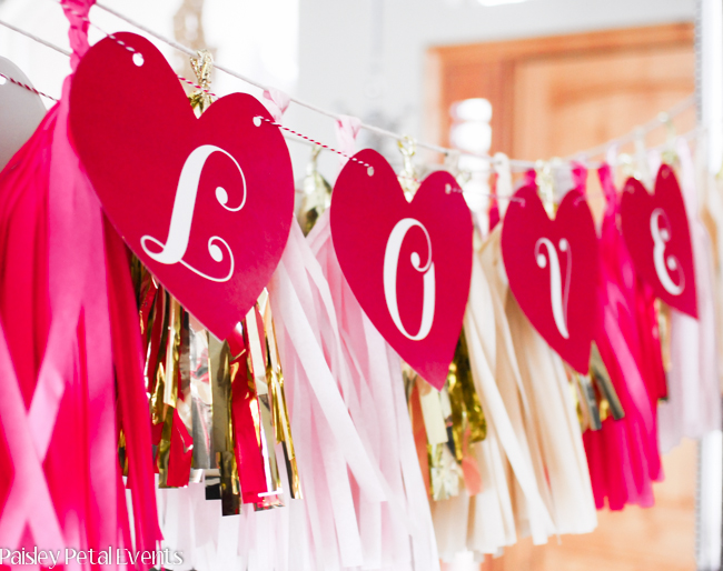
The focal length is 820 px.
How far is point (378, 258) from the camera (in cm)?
62.1
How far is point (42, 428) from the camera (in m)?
0.462
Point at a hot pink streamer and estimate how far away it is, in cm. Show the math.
Pixel: (626, 371)
Edges: (606, 164), (630, 501)
Span in pixels = √((630 − 606)² + (501 − 164)²) = 338 px
Actual span ≈ 34.0 cm
Distance = focal length × actual span / span in pixels = 820 × 34.0 / 338 = 82.5 cm
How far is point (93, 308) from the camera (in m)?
0.495
